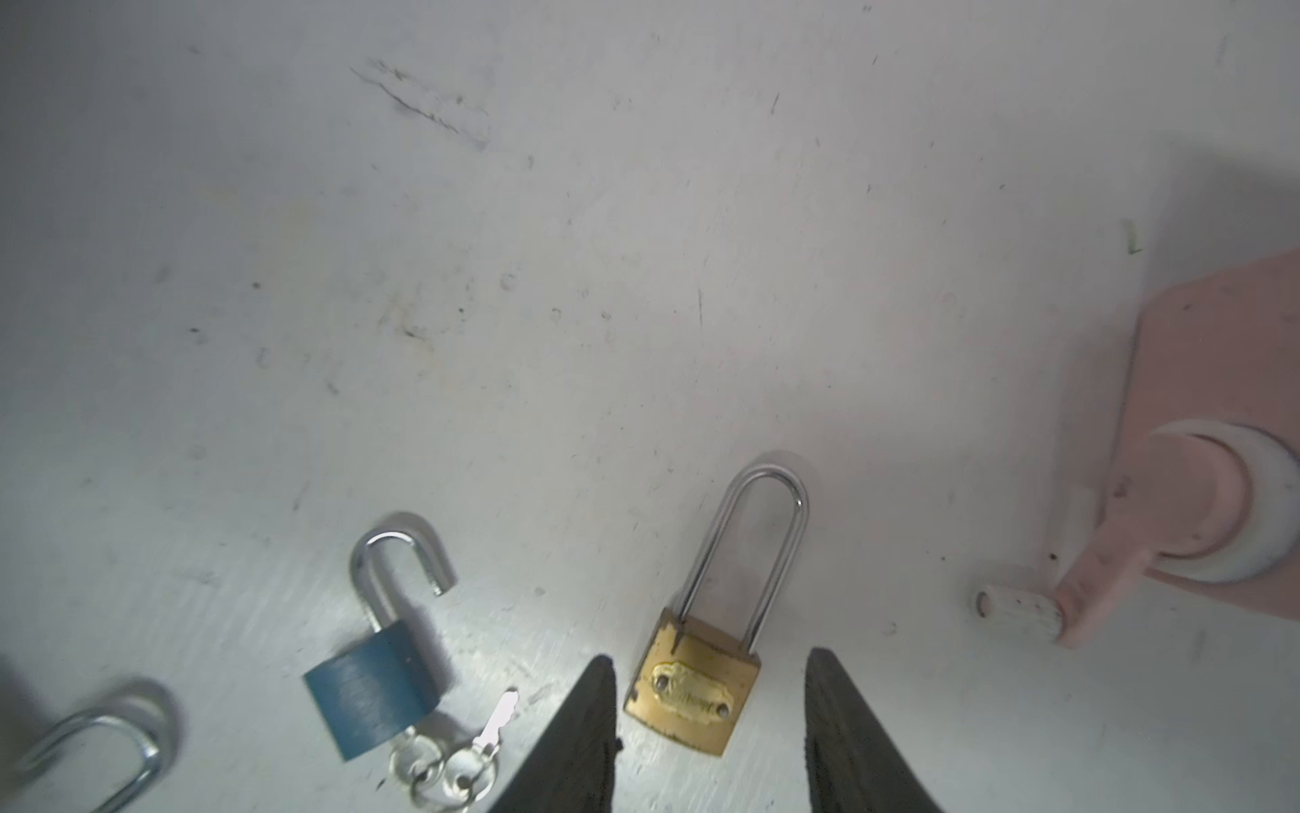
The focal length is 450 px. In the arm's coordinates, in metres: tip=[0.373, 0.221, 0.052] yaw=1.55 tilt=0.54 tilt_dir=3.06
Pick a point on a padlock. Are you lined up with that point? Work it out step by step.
Padlock: at (697, 675)
Spot straight below the gripper: (689, 640)
Gap right in the image ≈ 0.002 m
Gap up in the image ≈ -0.009 m
Image right, in the arm's axes = (cos(yaw), sin(yaw)) = (cos(1.55), sin(1.55)) = (0.021, 1.000)
Image up, in the arm's axes = (-sin(yaw), cos(yaw)) = (-1.000, 0.021)
Move = gap right * image right + gap up * image up = 0.002 * (0.021, 1.000) + (-0.009) * (-1.000, 0.021) = (0.009, 0.002) m
Goal = tip + move = (0.373, 0.221) + (0.009, 0.002) = (0.382, 0.223) m
Distance to move = sqrt(0.009^2 + 0.002^2) = 0.009 m
Lined up (within 0.02 m)? 0.009 < 0.02, so yes
